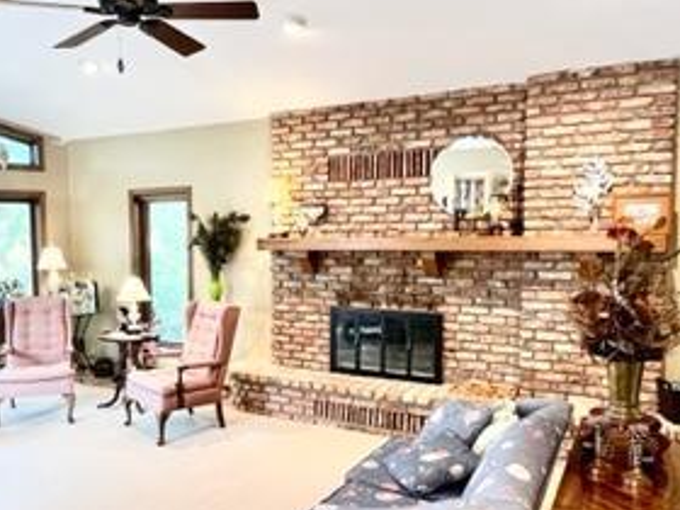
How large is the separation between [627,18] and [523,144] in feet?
3.82

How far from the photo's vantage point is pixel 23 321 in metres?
5.86

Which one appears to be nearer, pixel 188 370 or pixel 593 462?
pixel 593 462

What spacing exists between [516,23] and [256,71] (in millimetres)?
1991

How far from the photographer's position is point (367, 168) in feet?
19.3

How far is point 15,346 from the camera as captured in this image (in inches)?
229

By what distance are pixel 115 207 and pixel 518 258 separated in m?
4.28

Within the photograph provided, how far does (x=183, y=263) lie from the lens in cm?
703

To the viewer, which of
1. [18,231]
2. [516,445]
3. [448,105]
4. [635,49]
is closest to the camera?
[516,445]

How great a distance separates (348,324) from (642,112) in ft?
8.72

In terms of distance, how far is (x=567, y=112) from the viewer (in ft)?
16.6

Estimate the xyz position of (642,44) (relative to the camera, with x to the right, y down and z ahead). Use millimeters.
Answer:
(1821, -1278, 4658)

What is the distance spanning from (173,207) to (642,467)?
5.40 metres

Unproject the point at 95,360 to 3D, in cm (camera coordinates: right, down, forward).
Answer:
(-269, 117, 730)

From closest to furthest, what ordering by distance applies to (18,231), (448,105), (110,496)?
(110,496)
(448,105)
(18,231)

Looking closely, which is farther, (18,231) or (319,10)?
(18,231)

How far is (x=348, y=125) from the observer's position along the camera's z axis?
595 centimetres

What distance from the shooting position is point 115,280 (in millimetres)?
7413

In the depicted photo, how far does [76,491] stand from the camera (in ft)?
13.3

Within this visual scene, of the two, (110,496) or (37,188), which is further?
(37,188)

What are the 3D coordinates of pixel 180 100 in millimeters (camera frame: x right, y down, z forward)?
(-1464, -1377, 6228)

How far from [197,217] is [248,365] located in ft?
5.03

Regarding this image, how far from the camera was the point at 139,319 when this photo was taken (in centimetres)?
677
